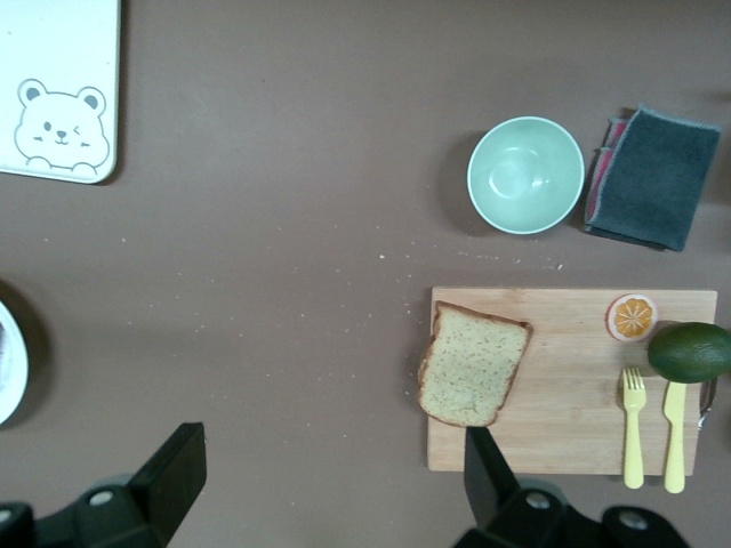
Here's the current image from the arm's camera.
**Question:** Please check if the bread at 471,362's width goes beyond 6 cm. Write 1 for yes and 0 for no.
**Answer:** 1

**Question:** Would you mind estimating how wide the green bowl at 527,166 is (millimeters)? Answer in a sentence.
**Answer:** To fit around the green bowl at 527,166, the fingers should spread 117 mm.

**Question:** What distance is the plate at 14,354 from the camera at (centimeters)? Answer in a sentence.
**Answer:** The z-distance from the camera to the plate at 14,354 is 54.1 cm.

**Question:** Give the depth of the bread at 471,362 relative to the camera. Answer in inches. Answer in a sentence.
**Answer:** Measured from the camera, the bread at 471,362 is 20.2 in away.

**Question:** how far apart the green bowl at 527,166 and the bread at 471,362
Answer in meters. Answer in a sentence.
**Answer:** Between the green bowl at 527,166 and the bread at 471,362, the distance is 0.231 m.

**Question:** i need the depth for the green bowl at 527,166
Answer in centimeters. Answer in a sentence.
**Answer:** The z-distance from the camera to the green bowl at 527,166 is 48.7 cm.

